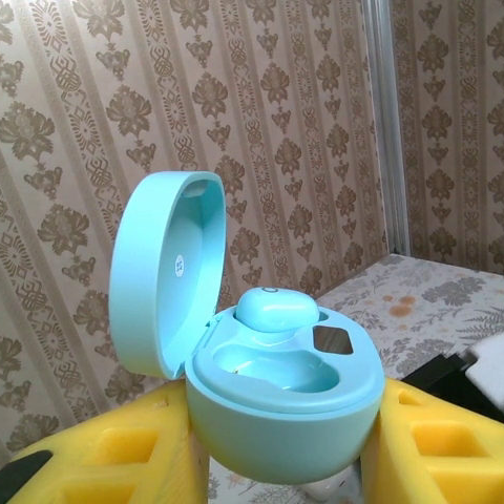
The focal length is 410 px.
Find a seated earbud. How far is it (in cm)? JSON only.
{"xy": [273, 313], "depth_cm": 9.6}
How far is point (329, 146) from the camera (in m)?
0.865
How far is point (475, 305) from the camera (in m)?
0.728
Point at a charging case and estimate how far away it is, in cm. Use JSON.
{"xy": [284, 431], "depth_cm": 6.5}
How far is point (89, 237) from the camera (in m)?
0.600
